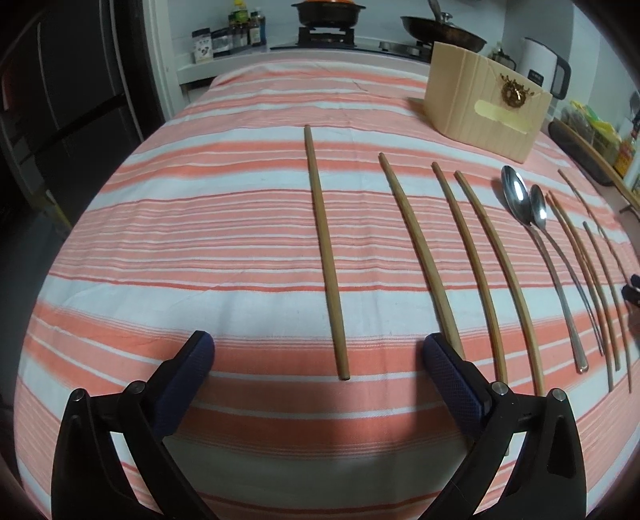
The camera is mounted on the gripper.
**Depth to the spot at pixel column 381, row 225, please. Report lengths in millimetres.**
154

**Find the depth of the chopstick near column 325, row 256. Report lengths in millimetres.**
139

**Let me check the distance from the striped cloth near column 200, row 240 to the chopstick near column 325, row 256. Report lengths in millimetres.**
81

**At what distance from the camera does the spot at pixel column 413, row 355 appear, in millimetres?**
106

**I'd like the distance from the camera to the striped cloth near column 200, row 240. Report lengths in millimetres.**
146

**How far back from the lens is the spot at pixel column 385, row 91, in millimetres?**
355

